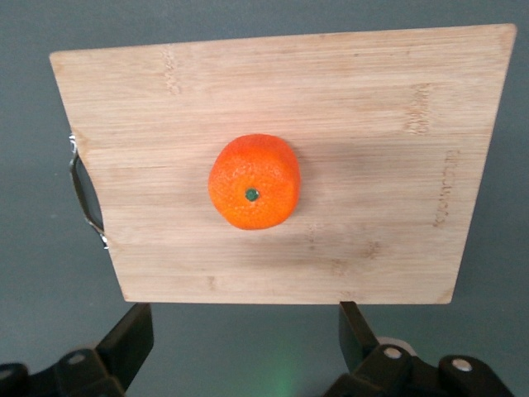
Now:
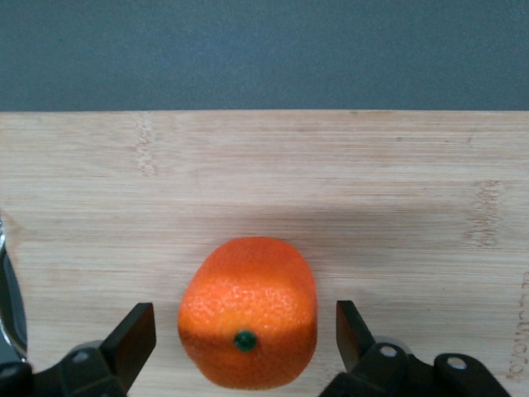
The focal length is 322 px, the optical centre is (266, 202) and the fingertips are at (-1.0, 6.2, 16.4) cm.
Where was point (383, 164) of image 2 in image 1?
[345, 75]
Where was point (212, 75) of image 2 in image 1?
[214, 10]
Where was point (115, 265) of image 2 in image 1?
[157, 162]
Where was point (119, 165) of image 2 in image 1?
[153, 88]
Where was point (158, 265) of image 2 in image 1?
[188, 161]
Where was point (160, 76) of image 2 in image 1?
[174, 13]
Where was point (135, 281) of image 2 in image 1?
[173, 173]
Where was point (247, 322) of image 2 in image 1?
[251, 182]
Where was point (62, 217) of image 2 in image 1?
[116, 130]
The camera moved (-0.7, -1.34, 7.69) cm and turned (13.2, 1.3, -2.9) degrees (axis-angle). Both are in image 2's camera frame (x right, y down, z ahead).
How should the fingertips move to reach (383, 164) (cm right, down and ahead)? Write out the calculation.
Same point in image 1: (345, 75)
Lens distortion: small
With the camera's turn undone = (345, 75) rotated by (-13.2, -1.3, 2.9) degrees = (337, 159)
Parallax in x = 337 - 383 = -46 px
Pixels from centre = 337 - 266 = 71 px
Depth = (focal length * move right - pixels from centre * move ahead) / parallax = (322 * (-0.7) - 71 * 7.69) / (-46) = (-225.4 - 545.99) / (-46) = -771.39 / (-46) = 16.8 cm
Right of the camera = (x - centre x) * depth / focal length = (383 - 266) * 16.8 / 322 = 6.1 cm
Down from the camera = (y - centre y) * depth / focal length = (164 - 202) * 16.8 / 322 = -2.0 cm
Offset = (right, down, depth) - fingertips = (6.1, -2.0, 16.8) - (-1.0, 6.2, 16.4) = (7.1, -8.2, 0.4) cm
Is that point where the fingertips would close? no
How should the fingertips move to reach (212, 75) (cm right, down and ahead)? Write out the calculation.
Same point in image 1: (214, 10)
Lens distortion: small, but there's too little parallax to triangulate reliably
Depth ~ 17.5 cm
Right of the camera = (x - centre x) * depth / focal length = (212 - 266) * 17.5 / 322 = -2.9 cm
Down from the camera = (y - centre y) * depth / focal length = (75 - 202) * 17.5 / 322 = -6.9 cm
Offset = (right, down, depth) - fingertips = (-2.9, -6.9, 17.5) - (-1.0, 6.2, 16.4) = (-1.9, -13.1, 1.1) cm
Is that point where the fingertips would close? no
